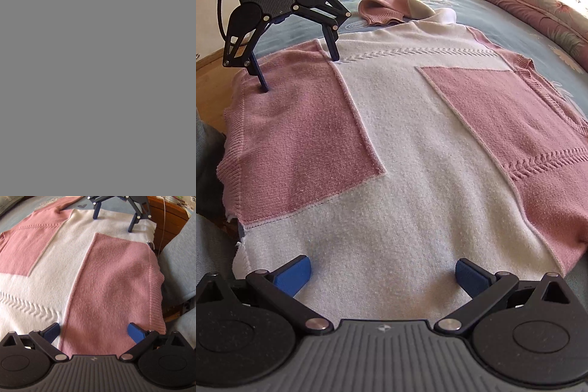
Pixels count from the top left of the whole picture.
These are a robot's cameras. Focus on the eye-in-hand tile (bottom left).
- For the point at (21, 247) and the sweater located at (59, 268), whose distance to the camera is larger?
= point at (21, 247)
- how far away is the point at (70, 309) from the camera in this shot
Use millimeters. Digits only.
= 156
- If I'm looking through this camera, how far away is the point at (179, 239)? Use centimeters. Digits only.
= 18.5
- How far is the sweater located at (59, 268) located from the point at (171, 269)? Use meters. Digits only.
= 0.255
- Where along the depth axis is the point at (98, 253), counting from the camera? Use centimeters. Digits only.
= 20.2
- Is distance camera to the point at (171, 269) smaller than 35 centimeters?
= yes
